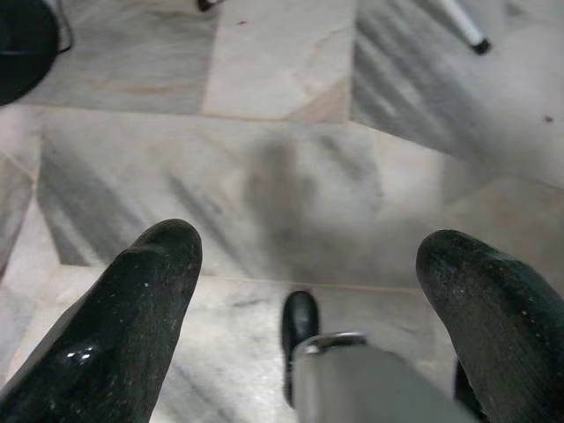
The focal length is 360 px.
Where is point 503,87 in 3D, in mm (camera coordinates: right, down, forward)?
(471, -267, 778)

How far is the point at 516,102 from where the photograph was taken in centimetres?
78.0

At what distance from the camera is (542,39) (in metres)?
0.815

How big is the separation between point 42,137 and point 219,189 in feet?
1.235

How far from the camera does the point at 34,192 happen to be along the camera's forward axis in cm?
68.6

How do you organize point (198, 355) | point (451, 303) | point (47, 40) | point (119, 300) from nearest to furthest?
1. point (119, 300)
2. point (451, 303)
3. point (198, 355)
4. point (47, 40)

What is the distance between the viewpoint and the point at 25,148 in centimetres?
70.7

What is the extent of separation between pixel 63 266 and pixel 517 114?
0.972 meters

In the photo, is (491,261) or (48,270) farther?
(48,270)

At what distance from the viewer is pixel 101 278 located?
6.7cm

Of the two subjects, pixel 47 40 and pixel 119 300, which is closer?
pixel 119 300

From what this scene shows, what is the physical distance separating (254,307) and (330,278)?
14.8 cm

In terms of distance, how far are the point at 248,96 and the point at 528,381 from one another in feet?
2.364

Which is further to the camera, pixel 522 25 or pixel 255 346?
pixel 522 25

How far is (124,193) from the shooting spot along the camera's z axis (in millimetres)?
683

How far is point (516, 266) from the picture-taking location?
0.072 m

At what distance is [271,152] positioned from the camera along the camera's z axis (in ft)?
2.290

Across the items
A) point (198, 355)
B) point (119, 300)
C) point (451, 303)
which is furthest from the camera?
point (198, 355)

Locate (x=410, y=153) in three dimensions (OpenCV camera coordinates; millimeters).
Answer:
(243, -111, 706)

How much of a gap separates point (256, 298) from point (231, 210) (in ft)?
0.553

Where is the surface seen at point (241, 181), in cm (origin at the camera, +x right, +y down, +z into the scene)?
(-8.5, -5.4, 68.6)

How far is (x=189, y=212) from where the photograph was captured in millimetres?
675

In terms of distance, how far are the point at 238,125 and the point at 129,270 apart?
66.8 centimetres
